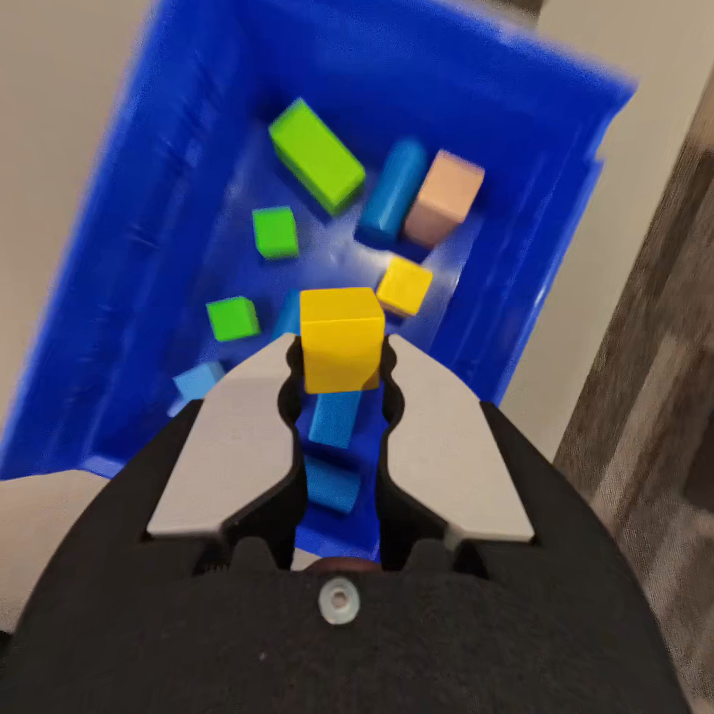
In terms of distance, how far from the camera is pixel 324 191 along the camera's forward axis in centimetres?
22.4

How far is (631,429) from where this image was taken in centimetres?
101.3

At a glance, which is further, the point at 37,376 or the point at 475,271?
the point at 475,271

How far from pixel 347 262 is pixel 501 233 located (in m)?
0.105

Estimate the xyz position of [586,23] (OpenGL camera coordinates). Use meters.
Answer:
(0.167, 0.243, -0.261)

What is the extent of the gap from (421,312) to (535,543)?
0.694 ft

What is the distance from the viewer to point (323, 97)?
228 millimetres

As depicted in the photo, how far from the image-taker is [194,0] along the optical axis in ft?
0.530

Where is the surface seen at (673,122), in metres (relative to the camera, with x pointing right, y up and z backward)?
(0.234, 0.174, -0.266)

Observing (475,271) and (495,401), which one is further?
(475,271)

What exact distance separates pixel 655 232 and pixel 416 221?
1121 mm

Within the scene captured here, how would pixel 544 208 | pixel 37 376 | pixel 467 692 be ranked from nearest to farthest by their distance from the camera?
pixel 467 692 < pixel 37 376 < pixel 544 208

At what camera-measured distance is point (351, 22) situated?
0.176 meters

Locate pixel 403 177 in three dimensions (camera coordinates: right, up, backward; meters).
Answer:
(0.030, 0.117, -0.227)

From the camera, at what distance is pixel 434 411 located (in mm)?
90

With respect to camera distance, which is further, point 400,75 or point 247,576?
point 400,75

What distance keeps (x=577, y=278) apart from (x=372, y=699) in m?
0.300

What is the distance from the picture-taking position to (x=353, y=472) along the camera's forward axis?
0.265 meters

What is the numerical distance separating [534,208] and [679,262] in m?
1.140

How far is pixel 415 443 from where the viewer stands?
0.080 metres

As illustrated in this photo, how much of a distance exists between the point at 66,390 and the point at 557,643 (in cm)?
22.2

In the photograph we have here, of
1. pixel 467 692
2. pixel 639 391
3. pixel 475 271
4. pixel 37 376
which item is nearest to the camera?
pixel 467 692

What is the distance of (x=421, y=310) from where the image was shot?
0.857 feet
